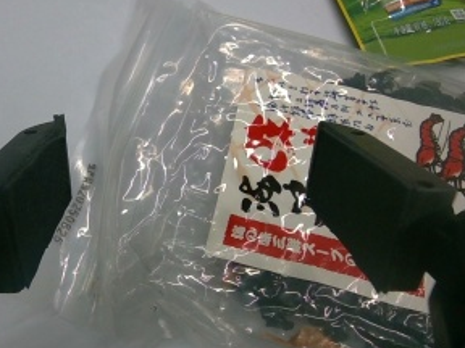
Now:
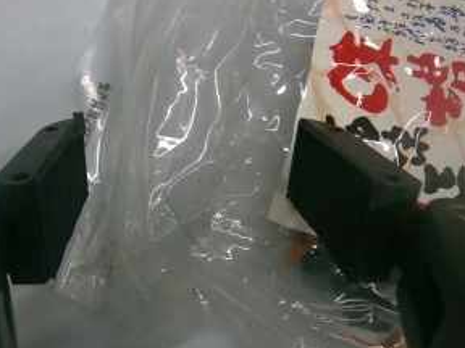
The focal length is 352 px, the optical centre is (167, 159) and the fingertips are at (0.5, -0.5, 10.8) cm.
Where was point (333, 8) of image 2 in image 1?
[247, 99]
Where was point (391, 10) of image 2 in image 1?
[288, 97]
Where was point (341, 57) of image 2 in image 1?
[253, 133]
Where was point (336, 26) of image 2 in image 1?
[249, 112]
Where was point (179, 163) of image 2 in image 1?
[138, 217]
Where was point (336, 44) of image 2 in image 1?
[250, 124]
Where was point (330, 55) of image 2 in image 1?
[245, 133]
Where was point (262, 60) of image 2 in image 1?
[195, 141]
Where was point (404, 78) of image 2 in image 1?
[298, 145]
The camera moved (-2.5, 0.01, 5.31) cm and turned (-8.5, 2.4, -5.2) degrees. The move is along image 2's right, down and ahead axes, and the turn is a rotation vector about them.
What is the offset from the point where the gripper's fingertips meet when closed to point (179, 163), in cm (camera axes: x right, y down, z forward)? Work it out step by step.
In image 1: (138, 217)
Lens distortion: small
Corrected for the turn = (138, 217) rotated by (8.5, -2.4, 5.2) degrees = (121, 161)
Disparity in x = 121 − 179 = -58 px
Pixels from centre = 121 − 167 = -46 px
Depth = (focal length × move right − pixels from centre × move ahead) / disparity = (352 × (-2.5) − (-46) × 5.31) / (-58) = (-880 − (-244.26)) / (-58) = -635.74 / (-58) = 11.0 cm
Right of the camera = (x − centre x) × depth / focal length = (179 − 167) × 11.0 / 352 = 0.4 cm
Down from the camera = (y − centre y) × depth / focal length = (163 − 159) × 11.0 / 352 = 0.1 cm
Offset = (right, down, depth) − fingertips = (0.4, 0.1, 11.0) − (0.5, -0.5, 10.8) = (-0.1, 0.6, 0.2) cm
Would the fingertips close on that exact spot? yes
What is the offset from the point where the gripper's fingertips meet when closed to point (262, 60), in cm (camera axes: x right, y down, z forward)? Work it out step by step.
In image 1: (195, 141)
Lens distortion: small
Corrected for the turn = (195, 141) rotated by (8.5, -2.4, 5.2) degrees = (185, 90)
Disparity in x = 185 − 262 = -77 px
Pixels from centre = 185 − 167 = 18 px
Depth = (focal length × move right − pixels from centre × move ahead) / disparity = (352 × (-2.5) − 18 × 5.31) / (-77) = (-880 − 95.58) / (-77) = -975.58 / (-77) = 12.7 cm
Right of the camera = (x − centre x) × depth / focal length = (262 − 167) × 12.7 / 352 = 3.4 cm
Down from the camera = (y − centre y) × depth / focal length = (60 − 159) × 12.7 / 352 = -3.6 cm
Offset = (right, down, depth) − fingertips = (3.4, -3.6, 12.7) − (0.5, -0.5, 10.8) = (2.9, -3.1, 1.9) cm
Would the fingertips close on that exact spot? no
